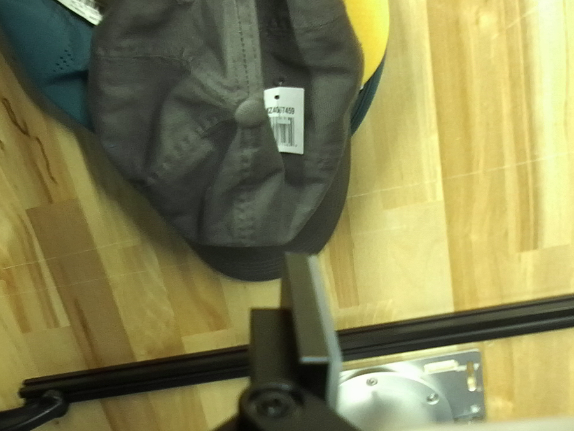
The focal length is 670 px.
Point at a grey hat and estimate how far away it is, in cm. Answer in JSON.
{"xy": [212, 125], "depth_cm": 36.7}
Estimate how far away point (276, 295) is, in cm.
55.3
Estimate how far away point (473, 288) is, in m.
0.540
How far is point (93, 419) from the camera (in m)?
0.623
